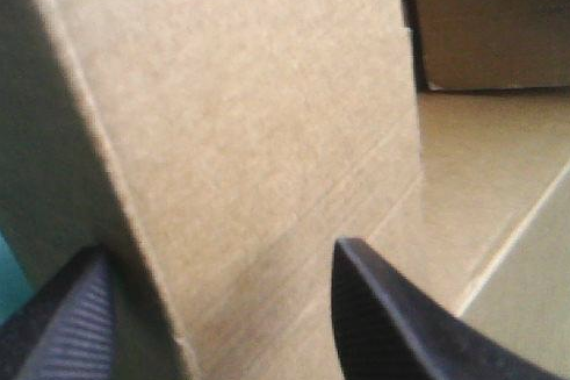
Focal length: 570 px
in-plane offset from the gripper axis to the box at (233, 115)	Right: 0.1 in / up: 1.3 in.
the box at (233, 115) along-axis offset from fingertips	0.5 in.
